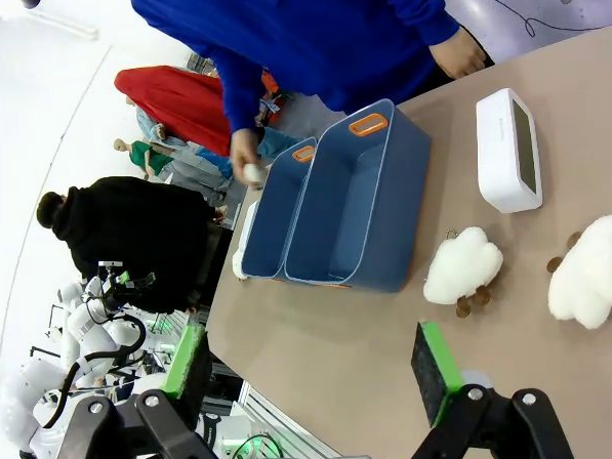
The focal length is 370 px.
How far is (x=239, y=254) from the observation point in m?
1.000

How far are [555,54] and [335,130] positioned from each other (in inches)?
15.26

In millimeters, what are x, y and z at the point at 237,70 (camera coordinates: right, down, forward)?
(-165, -387, 833)

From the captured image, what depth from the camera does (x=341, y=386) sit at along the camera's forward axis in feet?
1.715

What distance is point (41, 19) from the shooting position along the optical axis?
10.101ft

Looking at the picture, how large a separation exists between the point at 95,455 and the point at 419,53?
0.786 metres

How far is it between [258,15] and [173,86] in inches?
79.03

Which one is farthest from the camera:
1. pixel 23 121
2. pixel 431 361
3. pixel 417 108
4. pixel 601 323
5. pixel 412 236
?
pixel 23 121

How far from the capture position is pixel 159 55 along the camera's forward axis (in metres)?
3.767

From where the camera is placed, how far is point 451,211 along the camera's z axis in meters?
0.469

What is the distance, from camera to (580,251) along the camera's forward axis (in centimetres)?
26.8

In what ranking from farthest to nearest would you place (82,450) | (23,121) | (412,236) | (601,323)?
(23,121) → (412,236) → (601,323) → (82,450)

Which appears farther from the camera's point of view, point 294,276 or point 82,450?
point 294,276

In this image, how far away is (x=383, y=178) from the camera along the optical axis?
18.36 inches

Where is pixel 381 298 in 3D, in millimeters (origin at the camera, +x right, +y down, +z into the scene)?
(110, 100, 524)

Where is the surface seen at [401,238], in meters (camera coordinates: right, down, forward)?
(0.127, 0.011, 0.482)

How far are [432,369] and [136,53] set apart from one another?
183.59 inches

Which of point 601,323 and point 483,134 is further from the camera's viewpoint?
point 483,134

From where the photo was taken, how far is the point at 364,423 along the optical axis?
456 mm

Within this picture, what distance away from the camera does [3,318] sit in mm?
2996

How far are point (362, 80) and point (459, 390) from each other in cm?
72.5

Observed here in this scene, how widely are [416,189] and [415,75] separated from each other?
13.97 inches

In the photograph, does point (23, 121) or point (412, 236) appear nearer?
point (412, 236)
